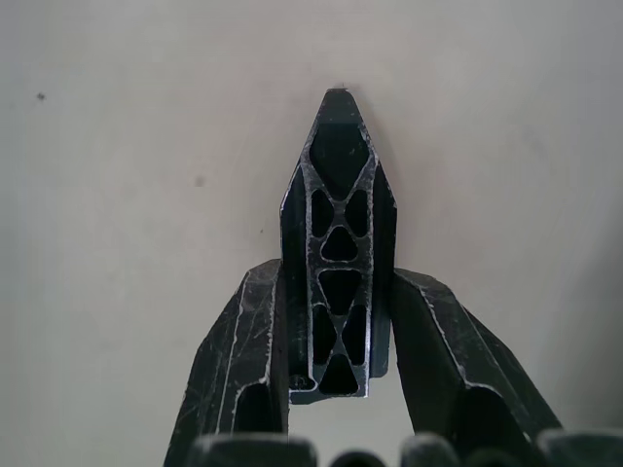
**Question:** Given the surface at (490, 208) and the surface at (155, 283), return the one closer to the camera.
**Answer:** The surface at (490, 208).

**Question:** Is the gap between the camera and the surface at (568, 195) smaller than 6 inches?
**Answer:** Yes.

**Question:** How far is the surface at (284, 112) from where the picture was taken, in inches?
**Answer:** Approximately 3.8 inches.

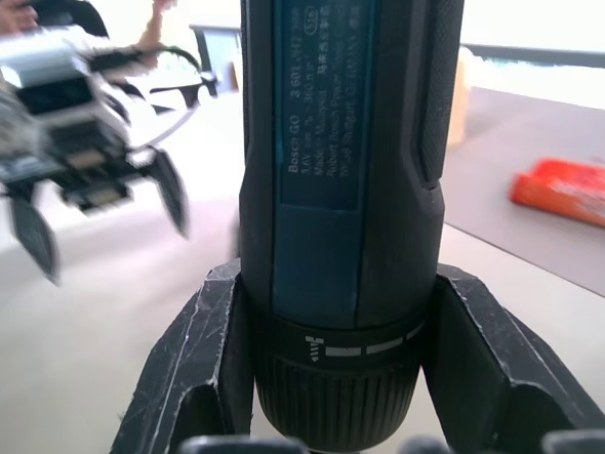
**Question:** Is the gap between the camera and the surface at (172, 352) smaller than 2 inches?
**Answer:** No.

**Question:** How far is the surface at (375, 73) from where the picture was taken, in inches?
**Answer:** Approximately 2.3 inches.

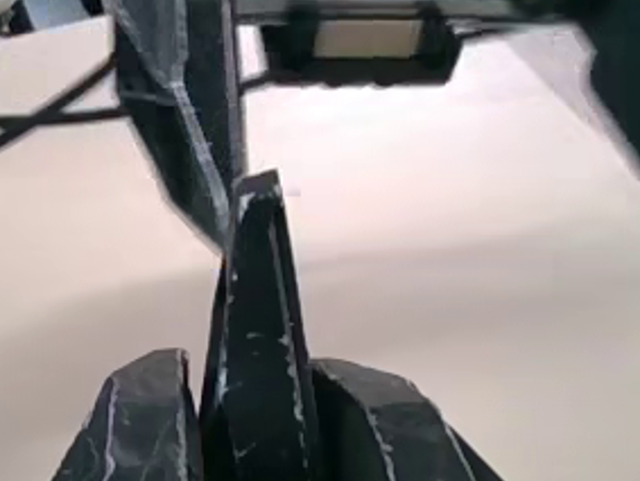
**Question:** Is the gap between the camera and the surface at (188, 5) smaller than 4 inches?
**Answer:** No.

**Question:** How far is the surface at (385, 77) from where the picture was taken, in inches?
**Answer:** Approximately 6.7 inches.

